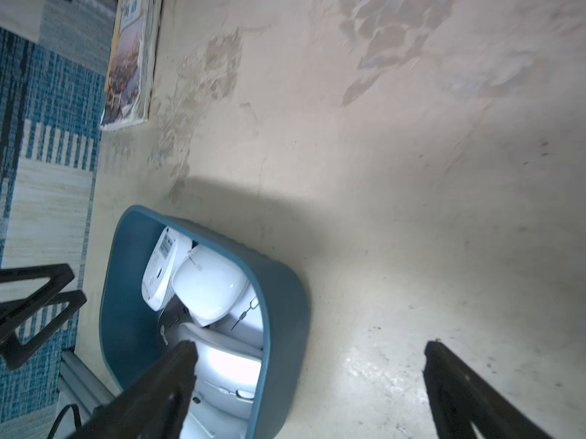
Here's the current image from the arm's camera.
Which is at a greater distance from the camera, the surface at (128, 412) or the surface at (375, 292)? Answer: The surface at (375, 292).
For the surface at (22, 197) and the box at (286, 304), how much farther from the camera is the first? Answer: 335 mm.
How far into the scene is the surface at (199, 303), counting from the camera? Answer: 213 mm.
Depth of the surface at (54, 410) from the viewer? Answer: 565 mm.
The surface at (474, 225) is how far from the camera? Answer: 143 mm.
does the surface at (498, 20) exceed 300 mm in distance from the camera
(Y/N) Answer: N.
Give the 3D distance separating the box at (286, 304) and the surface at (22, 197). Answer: 617 mm.
